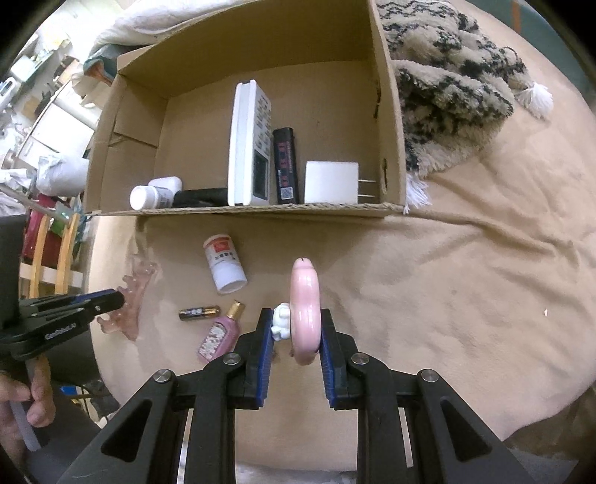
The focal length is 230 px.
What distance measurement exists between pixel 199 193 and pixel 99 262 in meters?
0.23

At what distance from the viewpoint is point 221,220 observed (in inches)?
8.45

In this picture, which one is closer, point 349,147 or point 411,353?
point 411,353

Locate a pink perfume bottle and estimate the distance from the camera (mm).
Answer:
[221, 333], 178 mm

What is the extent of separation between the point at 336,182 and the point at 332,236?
4.4 centimetres

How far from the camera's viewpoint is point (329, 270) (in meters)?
0.18

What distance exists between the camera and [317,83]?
18.6 centimetres

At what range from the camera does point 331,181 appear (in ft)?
0.56

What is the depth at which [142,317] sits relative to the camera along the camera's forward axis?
21.6 cm

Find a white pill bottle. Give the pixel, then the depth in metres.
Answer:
(223, 262), 0.183 metres

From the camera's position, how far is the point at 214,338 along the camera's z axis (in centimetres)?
17.8

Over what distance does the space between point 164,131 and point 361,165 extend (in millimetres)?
263

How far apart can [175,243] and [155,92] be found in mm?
220

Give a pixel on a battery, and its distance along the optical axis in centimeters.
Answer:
(199,312), 19.4 centimeters

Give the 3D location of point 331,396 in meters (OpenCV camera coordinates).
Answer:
(0.012, 0.045, 0.065)

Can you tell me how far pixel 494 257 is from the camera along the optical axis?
145 mm

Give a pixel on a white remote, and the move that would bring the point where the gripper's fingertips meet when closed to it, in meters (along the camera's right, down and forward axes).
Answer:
[249,145], offset (-0.039, -0.127, 0.037)

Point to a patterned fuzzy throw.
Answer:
(447, 86)

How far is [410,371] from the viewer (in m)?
0.15

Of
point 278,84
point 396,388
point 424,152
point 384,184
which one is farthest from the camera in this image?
point 278,84

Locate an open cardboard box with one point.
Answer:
[260,212]

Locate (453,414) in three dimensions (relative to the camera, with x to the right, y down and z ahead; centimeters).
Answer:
(4.8, 4.8, 4.5)

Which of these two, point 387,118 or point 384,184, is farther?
point 384,184
